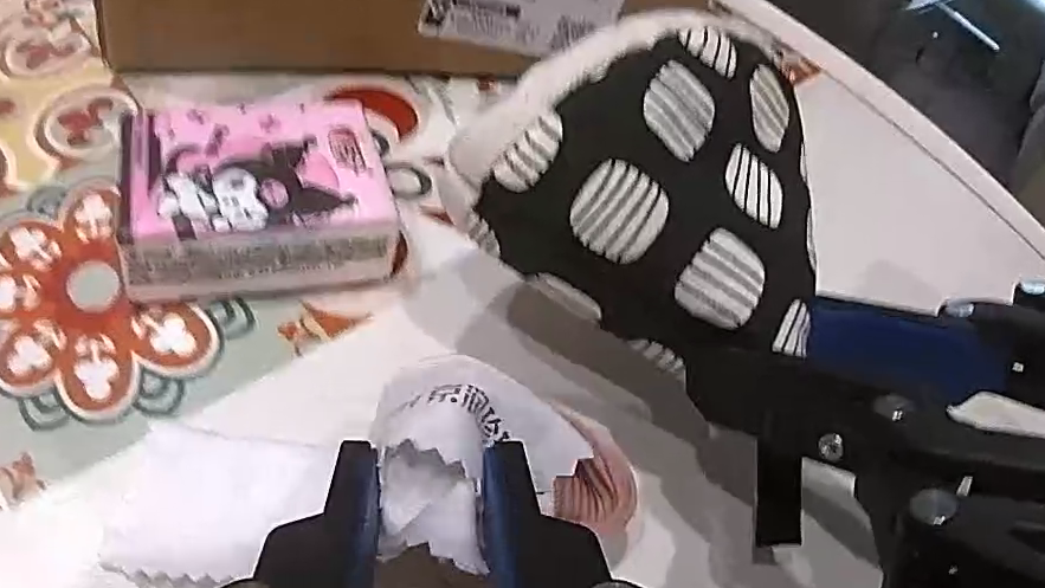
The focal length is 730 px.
Input: Toward which side of the image, left or right, must the pink tissue pack at (237, 198) move to be horizontally centred?
Output: Right.
Input: Can you confirm whether the pink tissue pack at (237, 198) is wider than 10 cm?
Output: Nope.
